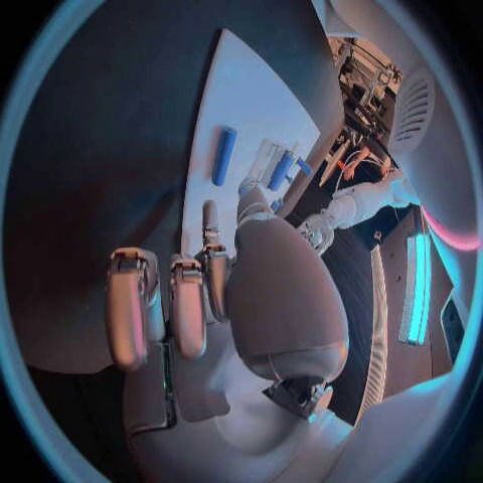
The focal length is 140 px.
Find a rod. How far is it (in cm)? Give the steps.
Location: (224, 155)
Opposite edges: (216, 184), (229, 128)
Size in the image = √((229 − 216)² + (184 − 128)²) = 57 px
True size ≈ 4.9 cm
Distance = focal length × true size / size in the image = 140 × 4.9 / 57 = 12.0 cm
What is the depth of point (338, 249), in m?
1.535
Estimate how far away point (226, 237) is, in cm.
29.3
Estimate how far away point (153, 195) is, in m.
0.108
